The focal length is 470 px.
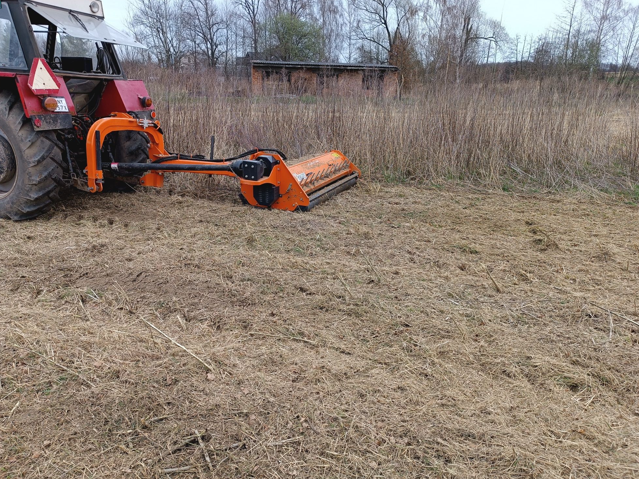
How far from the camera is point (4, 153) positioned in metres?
4.23

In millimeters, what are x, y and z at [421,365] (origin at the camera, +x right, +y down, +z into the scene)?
(484, 597, 2230)

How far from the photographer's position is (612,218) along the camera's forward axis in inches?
190

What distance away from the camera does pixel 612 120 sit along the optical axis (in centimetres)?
643

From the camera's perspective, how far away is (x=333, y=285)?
306cm

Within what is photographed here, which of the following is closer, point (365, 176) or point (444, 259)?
point (444, 259)

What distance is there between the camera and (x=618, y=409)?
6.45ft

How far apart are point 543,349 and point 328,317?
44.3 inches

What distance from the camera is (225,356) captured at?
225 centimetres

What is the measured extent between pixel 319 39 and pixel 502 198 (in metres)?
25.5

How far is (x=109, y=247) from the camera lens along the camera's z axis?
12.0ft

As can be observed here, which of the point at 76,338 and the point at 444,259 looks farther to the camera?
the point at 444,259

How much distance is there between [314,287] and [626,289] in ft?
6.75

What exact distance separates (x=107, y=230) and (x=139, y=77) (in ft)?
15.1

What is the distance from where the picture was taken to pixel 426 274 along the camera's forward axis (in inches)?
129

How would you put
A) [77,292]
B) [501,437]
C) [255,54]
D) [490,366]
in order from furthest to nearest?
[255,54] → [77,292] → [490,366] → [501,437]

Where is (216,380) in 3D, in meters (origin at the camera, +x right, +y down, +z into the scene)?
(-0.46, 0.62, 2.08)

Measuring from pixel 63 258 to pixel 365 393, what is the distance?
2.57 metres

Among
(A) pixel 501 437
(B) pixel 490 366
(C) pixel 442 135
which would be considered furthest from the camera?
(C) pixel 442 135

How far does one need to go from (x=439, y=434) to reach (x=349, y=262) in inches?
70.8

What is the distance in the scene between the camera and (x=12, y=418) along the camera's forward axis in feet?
6.08

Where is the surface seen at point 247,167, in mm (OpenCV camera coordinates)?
(-698, -690, 4542)

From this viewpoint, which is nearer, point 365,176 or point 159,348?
point 159,348
